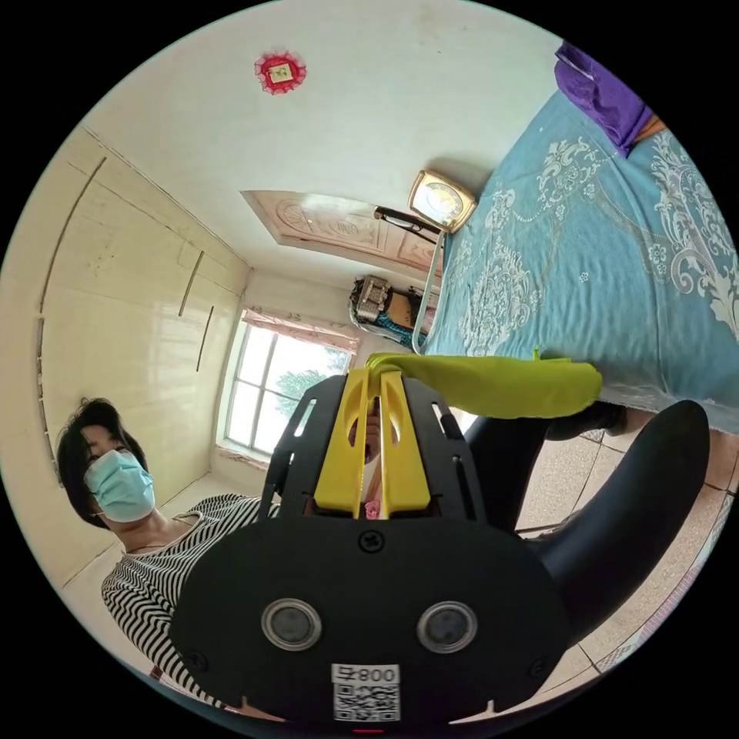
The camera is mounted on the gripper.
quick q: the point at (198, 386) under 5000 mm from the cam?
yep
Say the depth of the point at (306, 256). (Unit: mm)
The depth is 2942 mm.
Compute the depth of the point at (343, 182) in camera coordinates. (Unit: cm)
The camera is 129.3 cm from the point at (343, 182).
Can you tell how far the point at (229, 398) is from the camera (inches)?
Roughly 165.0 in from the viewpoint.
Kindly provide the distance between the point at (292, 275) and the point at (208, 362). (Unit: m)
My estimate is 2.344 m.
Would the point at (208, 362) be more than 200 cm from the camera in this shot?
yep
